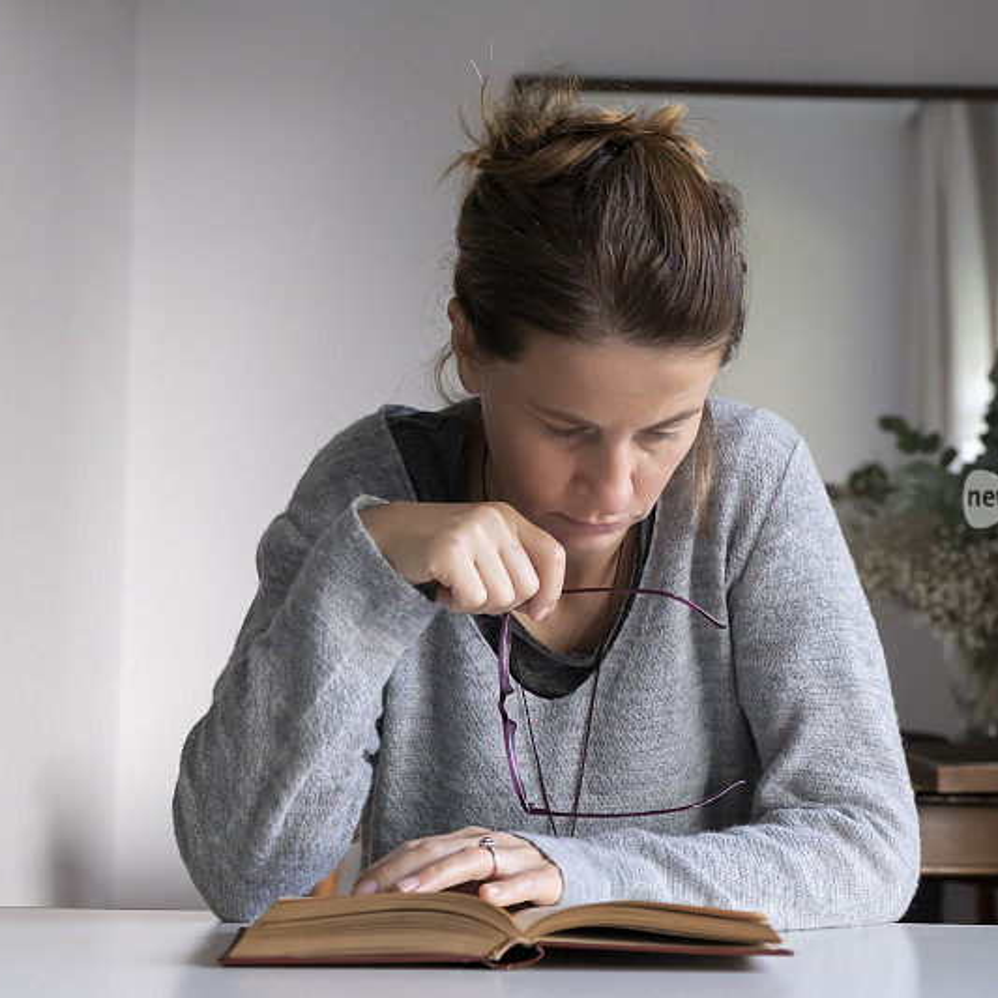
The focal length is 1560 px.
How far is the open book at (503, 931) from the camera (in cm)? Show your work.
Endpoints: (243, 928), (780, 935)
Physical size ~ 28.2 cm
Size in pixels = sqrt((780 - 243)**2 + (935 - 928)**2) = 537 px
Distance = focal length * physical size / size in pixels = 1560 * 28.2 / 537 = 81.9 cm
